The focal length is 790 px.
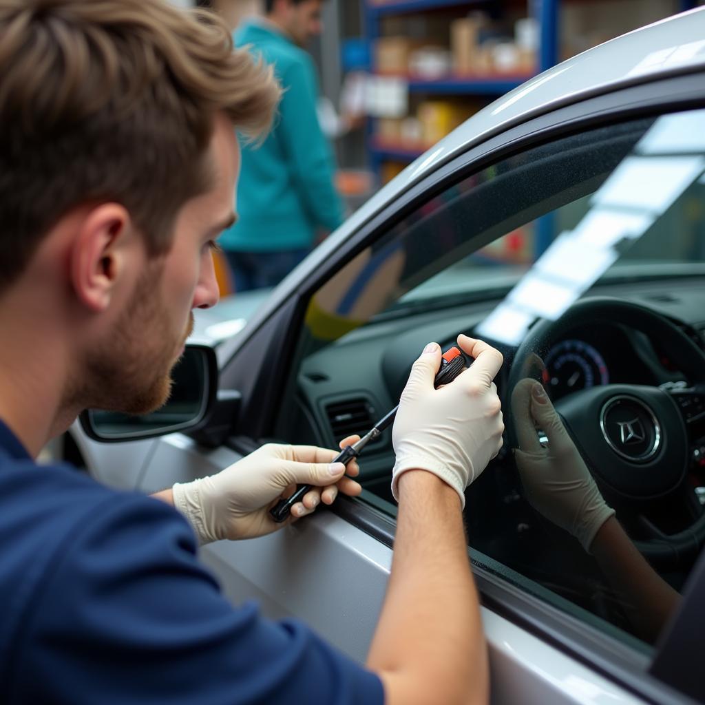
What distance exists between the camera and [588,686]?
0.81m

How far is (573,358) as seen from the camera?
1.40m

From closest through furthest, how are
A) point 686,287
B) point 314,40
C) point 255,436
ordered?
point 255,436 → point 686,287 → point 314,40

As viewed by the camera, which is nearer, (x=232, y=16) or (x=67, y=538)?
(x=67, y=538)

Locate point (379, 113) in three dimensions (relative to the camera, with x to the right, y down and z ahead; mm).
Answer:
(211, -1900, 6312)

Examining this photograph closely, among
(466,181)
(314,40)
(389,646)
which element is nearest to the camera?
(389,646)

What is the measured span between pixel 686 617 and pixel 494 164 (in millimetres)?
682

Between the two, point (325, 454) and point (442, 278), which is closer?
point (325, 454)

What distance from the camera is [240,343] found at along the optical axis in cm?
165

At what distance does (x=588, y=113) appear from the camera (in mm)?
1005

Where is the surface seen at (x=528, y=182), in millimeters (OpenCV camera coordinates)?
(258, -249, 1164)

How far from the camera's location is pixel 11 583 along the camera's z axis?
67 cm

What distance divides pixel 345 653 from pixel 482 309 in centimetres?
90

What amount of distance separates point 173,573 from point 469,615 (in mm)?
341

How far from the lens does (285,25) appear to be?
3.68 metres

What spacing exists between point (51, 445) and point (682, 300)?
6.98 ft

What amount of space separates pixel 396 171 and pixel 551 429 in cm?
560

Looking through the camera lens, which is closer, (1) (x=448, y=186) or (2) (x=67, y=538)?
(2) (x=67, y=538)

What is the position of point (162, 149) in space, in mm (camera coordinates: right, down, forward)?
(-210, -224, 876)

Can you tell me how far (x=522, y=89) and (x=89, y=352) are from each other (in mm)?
728

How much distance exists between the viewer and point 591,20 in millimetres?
4633

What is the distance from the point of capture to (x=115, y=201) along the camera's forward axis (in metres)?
0.85

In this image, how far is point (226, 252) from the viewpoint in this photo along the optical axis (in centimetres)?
393
